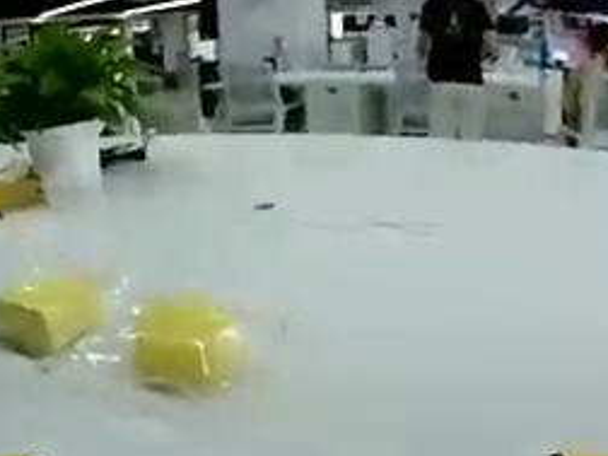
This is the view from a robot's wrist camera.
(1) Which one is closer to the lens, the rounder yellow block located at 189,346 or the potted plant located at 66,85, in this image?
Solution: The rounder yellow block
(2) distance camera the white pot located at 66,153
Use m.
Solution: Approximately 0.872 m
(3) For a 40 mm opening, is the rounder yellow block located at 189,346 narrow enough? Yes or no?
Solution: No
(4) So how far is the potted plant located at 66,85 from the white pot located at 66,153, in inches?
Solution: Approximately 5.0 in
